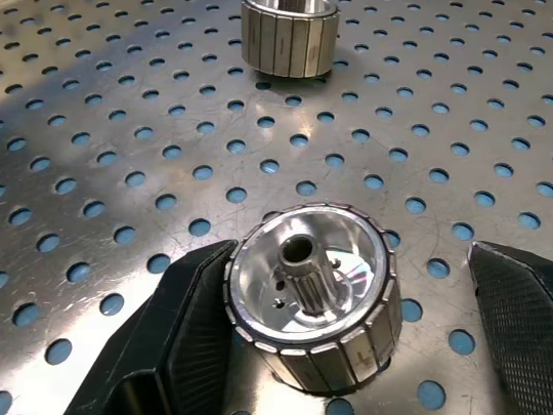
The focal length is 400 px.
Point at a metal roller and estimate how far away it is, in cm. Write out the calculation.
Location: (289, 24)
Edges: (243, 29), (337, 29)
Span in pixels = 337 − 243 = 94 px
Actual span ≈ 3.5 cm
Depth = focal length × actual span ÷ span in pixels = 400 × 3.5 ÷ 94 = 14.9 cm
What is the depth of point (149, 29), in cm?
18.5
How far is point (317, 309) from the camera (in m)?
0.078
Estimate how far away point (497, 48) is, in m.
0.173
